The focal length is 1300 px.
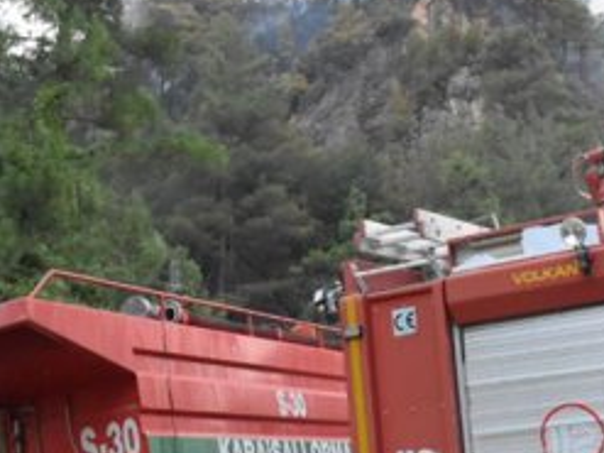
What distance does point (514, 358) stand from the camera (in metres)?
6.58

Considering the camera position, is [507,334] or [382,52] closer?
[507,334]

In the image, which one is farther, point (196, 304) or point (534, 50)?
point (534, 50)

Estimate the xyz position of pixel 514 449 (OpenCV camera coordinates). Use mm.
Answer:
(1067, 1117, 6527)

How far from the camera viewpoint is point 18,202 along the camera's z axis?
1708 cm

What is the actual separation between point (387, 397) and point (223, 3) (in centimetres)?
6879

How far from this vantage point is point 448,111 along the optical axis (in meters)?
56.6

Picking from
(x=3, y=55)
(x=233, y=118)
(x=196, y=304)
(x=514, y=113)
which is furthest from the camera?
(x=514, y=113)

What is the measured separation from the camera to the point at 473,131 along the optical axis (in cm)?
4998

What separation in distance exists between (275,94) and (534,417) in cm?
3726

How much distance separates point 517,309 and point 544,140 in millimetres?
43246

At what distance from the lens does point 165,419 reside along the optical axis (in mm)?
7383

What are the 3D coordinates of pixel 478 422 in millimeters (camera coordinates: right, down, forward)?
(900, 1001, 6649)

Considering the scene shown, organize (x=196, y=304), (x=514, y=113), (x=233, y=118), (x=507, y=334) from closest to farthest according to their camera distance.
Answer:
1. (x=507, y=334)
2. (x=196, y=304)
3. (x=233, y=118)
4. (x=514, y=113)

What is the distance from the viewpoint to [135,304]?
25.6ft

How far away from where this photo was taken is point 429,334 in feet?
22.3

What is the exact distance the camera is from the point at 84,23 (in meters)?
19.5

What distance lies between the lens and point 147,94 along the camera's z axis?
20878mm

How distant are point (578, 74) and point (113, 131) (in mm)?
50375

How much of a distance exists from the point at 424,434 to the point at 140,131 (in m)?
14.3

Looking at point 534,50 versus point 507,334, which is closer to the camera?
point 507,334

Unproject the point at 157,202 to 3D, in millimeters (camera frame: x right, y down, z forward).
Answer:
(-3865, -655, 34600)

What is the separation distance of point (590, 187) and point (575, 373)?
1104 millimetres
